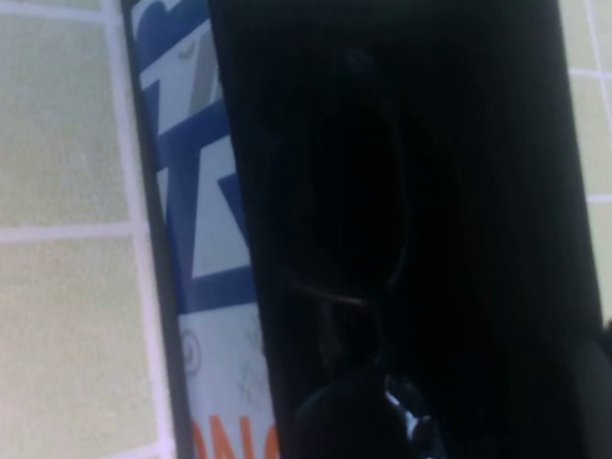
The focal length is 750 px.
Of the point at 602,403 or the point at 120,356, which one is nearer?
the point at 602,403

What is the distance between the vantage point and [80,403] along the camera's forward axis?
0.154m

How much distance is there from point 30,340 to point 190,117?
0.186 feet

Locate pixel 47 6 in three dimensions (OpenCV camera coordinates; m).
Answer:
(-0.057, -0.049, 0.168)

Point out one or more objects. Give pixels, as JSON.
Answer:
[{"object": "case", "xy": [208, 239]}, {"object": "black glasses", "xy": [336, 205]}]

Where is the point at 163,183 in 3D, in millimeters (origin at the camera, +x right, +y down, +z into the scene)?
(-32, -10, 172)

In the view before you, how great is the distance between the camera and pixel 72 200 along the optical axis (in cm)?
16.2

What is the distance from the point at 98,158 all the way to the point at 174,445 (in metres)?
0.065

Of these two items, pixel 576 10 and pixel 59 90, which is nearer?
pixel 59 90

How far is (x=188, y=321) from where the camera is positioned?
0.544 ft

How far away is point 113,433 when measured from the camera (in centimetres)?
15.7

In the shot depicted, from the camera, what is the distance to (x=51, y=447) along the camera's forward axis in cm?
15.0

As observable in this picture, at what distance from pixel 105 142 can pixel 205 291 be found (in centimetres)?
4.1

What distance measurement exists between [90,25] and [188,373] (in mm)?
82

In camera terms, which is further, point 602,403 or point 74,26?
point 74,26

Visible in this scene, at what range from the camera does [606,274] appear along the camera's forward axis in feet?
0.950

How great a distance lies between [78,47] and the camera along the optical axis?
0.171 meters

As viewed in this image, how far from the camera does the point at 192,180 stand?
6.47 inches
